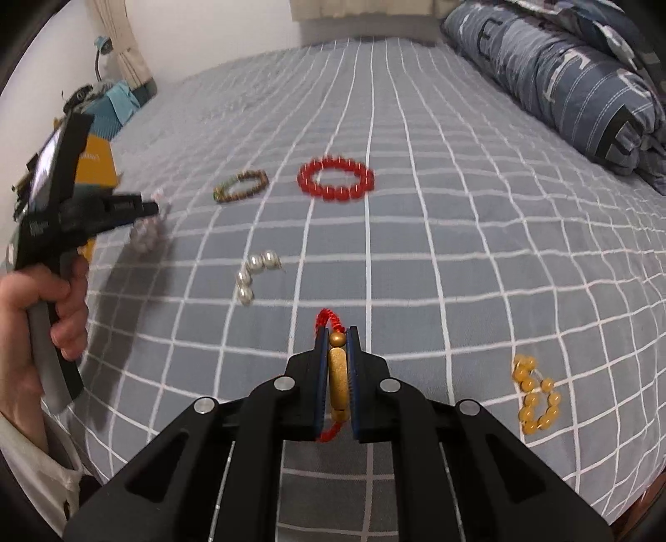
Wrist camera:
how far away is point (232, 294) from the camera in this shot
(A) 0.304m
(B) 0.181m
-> B
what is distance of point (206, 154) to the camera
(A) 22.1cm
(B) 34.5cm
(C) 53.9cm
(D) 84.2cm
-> B
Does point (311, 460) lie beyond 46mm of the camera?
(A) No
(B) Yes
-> B
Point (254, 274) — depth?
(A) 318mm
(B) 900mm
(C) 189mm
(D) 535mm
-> C
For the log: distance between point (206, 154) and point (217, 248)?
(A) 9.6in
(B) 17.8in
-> A
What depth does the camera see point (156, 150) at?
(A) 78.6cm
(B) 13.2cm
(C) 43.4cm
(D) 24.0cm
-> C
